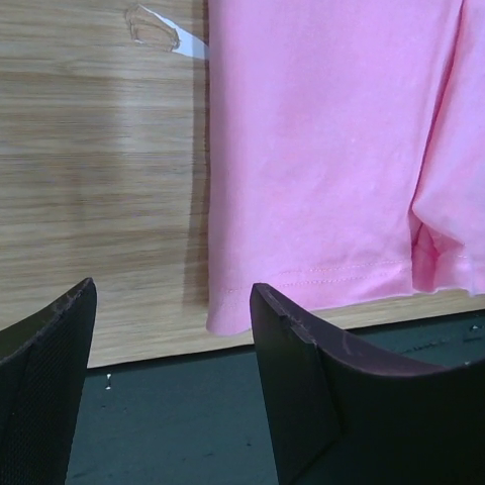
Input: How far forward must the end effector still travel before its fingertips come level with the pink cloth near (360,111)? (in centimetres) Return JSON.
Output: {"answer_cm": 8.4}
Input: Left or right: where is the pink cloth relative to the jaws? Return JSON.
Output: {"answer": "right"}
